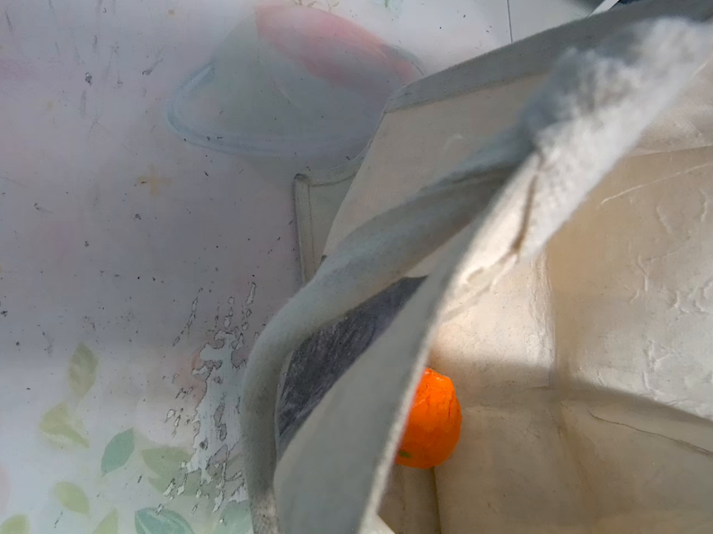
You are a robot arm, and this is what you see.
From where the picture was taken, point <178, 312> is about 25.1 cm away.
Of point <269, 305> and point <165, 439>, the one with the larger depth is point <269, 305>.
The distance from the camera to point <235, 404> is 25.2 cm.
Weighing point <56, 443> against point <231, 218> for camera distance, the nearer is point <56, 443>.
